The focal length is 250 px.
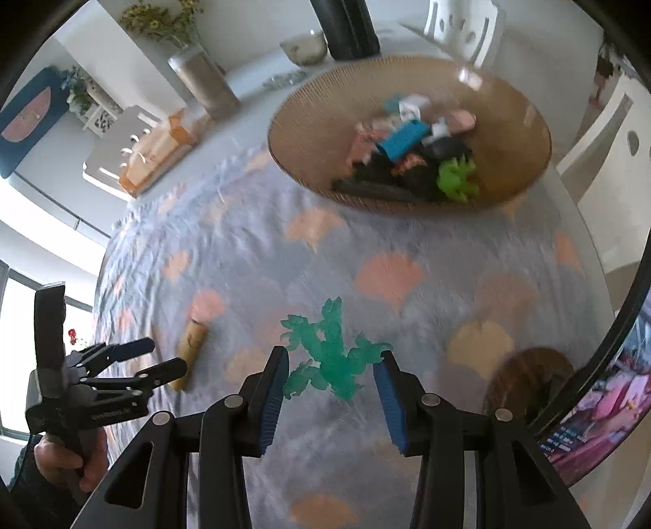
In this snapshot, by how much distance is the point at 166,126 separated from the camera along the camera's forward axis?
1.134ft

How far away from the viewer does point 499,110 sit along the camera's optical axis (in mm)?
167

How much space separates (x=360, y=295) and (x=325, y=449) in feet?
0.415

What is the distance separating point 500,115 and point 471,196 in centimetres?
12.1

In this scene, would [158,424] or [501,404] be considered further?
[501,404]

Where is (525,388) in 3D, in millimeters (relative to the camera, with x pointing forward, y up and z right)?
(127, -71, 141)

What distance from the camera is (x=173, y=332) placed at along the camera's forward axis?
0.815ft

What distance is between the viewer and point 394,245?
8.03 inches

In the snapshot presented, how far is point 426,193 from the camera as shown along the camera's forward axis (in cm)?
18.3

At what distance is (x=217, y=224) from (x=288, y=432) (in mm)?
244

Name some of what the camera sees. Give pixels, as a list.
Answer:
- large brown bowl [508, 101]
- vase [203, 77]
- dark cylinder [349, 24]
- small bowl [305, 46]

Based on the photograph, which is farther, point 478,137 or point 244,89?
point 244,89

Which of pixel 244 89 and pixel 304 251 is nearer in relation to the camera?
pixel 304 251

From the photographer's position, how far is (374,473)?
0.485 feet

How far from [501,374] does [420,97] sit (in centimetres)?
28.0

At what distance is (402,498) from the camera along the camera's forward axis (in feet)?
0.439

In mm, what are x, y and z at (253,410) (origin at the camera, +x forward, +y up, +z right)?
(74, -41, -25)

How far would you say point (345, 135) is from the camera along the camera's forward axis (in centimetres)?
25.6
